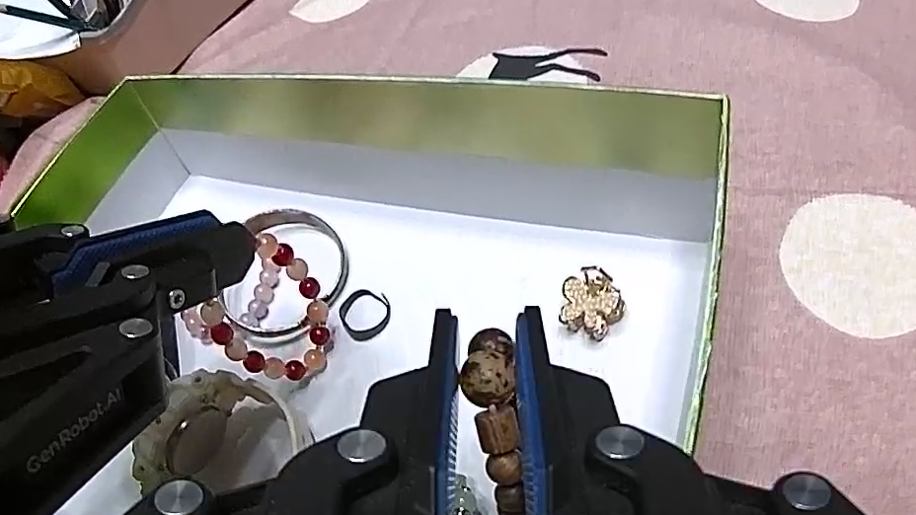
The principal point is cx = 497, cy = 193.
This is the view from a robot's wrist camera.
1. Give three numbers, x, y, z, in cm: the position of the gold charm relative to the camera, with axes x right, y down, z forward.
(3.5, 4.5, 20.0)
